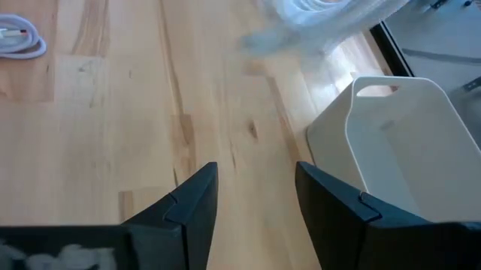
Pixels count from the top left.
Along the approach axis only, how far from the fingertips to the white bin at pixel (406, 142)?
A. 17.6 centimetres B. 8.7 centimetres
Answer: A.
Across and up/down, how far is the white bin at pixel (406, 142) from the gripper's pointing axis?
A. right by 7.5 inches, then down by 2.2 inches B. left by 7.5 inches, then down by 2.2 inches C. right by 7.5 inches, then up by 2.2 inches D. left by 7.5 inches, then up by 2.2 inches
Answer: A.
